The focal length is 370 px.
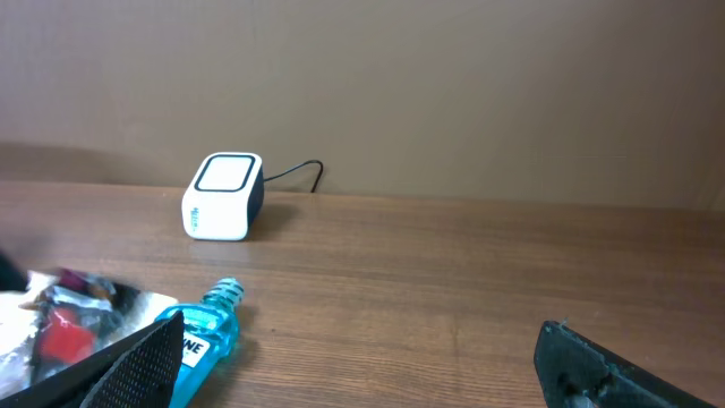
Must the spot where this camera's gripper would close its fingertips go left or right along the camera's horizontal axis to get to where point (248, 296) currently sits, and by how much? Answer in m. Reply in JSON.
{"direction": "left", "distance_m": 0.118}

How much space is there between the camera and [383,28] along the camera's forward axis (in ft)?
1.715

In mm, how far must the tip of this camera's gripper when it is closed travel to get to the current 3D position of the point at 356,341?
258

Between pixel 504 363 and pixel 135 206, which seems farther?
pixel 135 206

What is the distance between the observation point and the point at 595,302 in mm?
384

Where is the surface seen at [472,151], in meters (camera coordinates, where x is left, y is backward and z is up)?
(-0.181, -0.586, 0.082)

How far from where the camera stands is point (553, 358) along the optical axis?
8.7 cm

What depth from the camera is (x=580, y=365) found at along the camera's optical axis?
3.00 inches

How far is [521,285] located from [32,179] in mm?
865

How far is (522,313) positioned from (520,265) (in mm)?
87

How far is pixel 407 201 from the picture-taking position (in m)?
0.612

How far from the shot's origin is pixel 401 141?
1.940 feet

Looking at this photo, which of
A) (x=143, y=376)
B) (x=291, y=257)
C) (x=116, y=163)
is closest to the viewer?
(x=143, y=376)

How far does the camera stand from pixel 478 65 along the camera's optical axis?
1.740ft

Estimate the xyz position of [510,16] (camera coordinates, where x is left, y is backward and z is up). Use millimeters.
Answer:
(-207, -499, 255)

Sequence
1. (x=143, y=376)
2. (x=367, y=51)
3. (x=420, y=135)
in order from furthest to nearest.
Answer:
(x=420, y=135)
(x=367, y=51)
(x=143, y=376)

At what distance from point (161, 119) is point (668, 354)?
0.731m

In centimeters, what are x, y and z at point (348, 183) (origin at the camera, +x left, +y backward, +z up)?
(1.9, -63.3, 3.4)

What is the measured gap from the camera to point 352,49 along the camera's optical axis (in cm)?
53.9

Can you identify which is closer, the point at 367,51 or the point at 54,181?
the point at 367,51

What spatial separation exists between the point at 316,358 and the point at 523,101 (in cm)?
46.2

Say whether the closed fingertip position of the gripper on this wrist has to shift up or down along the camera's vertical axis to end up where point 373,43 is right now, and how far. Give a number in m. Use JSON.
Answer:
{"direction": "up", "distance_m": 0.266}

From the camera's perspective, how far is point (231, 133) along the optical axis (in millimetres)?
617

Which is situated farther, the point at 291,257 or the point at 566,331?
the point at 291,257

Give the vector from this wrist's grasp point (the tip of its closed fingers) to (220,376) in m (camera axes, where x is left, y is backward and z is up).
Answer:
(0.114, -0.205, -0.108)

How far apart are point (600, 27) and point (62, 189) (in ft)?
2.928

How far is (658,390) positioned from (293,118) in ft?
1.905
